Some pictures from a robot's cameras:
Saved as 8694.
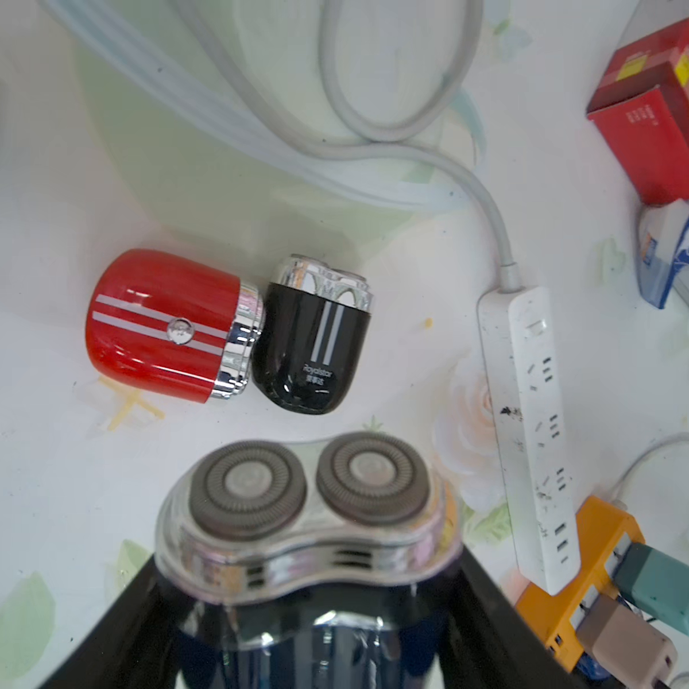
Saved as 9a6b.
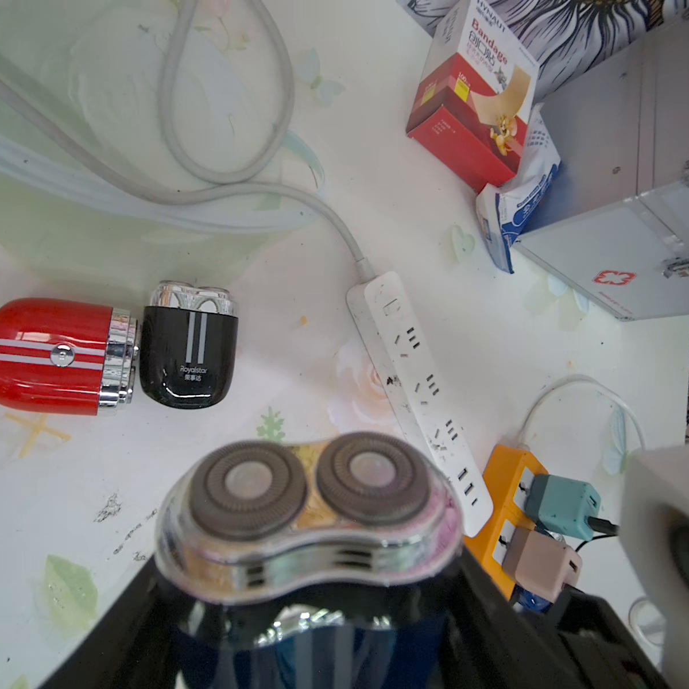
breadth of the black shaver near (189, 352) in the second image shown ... 2 in
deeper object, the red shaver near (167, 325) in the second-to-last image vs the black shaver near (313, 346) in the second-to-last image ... The black shaver
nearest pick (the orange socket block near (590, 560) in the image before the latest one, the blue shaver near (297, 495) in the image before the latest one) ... The blue shaver
